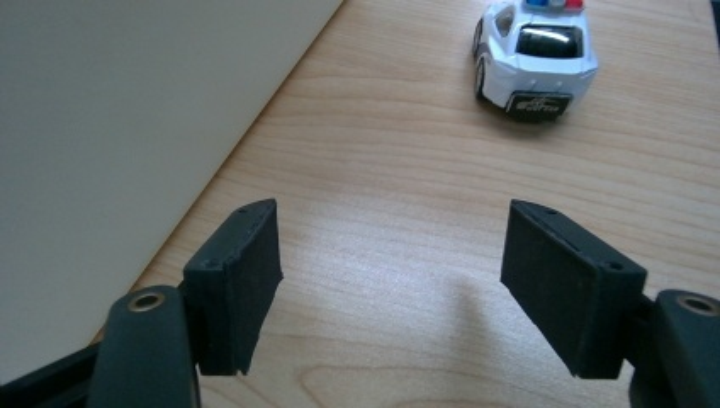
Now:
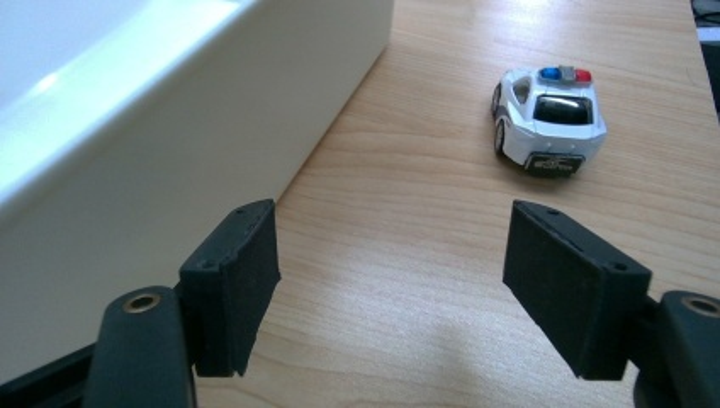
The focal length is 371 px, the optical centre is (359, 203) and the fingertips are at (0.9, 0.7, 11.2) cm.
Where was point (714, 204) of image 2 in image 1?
[711, 148]
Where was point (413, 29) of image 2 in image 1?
out of view
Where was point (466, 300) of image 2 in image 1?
[438, 255]
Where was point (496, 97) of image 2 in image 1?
[477, 35]
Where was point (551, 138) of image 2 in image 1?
[535, 74]
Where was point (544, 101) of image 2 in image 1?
[529, 33]
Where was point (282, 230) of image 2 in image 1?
[238, 184]
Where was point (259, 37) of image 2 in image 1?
out of view
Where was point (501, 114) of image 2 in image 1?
[482, 52]
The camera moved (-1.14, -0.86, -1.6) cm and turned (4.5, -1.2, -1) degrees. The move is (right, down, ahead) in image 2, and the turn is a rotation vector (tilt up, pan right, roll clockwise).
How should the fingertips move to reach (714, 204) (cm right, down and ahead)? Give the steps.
Same point in image 1: (711, 148)
Lens distortion: small
Corrected for the turn = (711, 148) rotated by (-4.5, 1.2, 1) degrees = (724, 183)
Parallax in y = 183 - 204 = -21 px
Pixels from centre = 183 - 203 = -20 px
Depth = (focal length * move down - pixels from centre * move ahead) / parallax = (371 * (-0.86) - (-20) * (-1.6)) / (-21) = (-319.06 - 32) / (-21) = -351.06 / (-21) = 16.7 cm
Right of the camera = (x - centre x) * depth / focal length = (714 - 359) * 16.7 / 371 = 16.0 cm
Down from the camera = (y - centre y) * depth / focal length = (204 - 203) * 16.7 / 371 = 0.0 cm
Offset = (right, down, depth) - fingertips = (16.0, 0.0, 16.7) - (0.9, 0.7, 11.2) = (15.1, -0.7, 5.5) cm
Between the fingers? no
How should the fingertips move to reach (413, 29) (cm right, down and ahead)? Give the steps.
Same point in image 1: out of view, so can't triangulate
Estimated depth ~ 24.4 cm
Right of the camera = (x - centre x) * depth / focal length = (413 - 359) * 24.4 / 371 = 3.6 cm
Down from the camera = (y - centre y) * depth / focal length = (29 - 203) * 24.4 / 371 = -11.4 cm
Offset = (right, down, depth) - fingertips = (3.6, -11.4, 24.4) - (0.9, 0.7, 11.2) = (2.7, -12.1, 13.2) cm
Between the fingers? no
